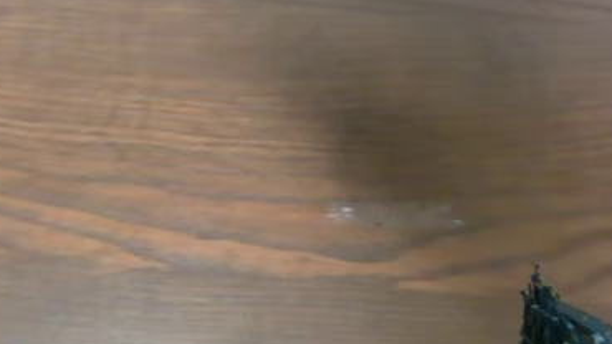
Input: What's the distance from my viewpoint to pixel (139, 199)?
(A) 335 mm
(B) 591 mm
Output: (A) 335 mm
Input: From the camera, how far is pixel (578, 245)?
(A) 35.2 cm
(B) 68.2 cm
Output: (A) 35.2 cm
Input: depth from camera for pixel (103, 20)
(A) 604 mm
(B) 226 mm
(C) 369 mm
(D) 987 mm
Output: (C) 369 mm
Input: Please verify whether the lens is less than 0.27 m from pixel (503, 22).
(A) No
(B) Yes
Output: (A) No
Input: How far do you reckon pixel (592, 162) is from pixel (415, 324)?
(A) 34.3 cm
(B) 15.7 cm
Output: (B) 15.7 cm
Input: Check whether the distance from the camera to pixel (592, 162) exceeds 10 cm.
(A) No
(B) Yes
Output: (B) Yes
